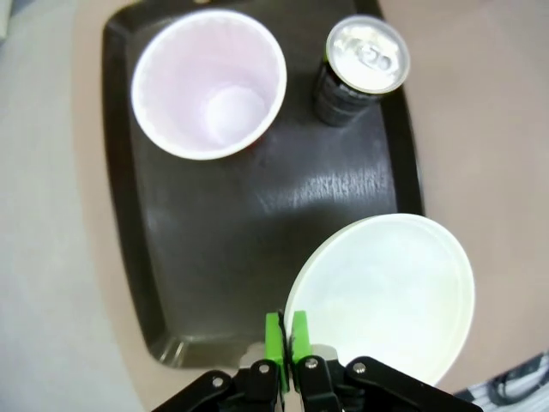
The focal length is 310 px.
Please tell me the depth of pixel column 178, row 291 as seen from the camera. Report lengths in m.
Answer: 0.300m.
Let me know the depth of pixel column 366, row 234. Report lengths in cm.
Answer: 13.8cm.
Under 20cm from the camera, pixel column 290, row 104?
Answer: No.
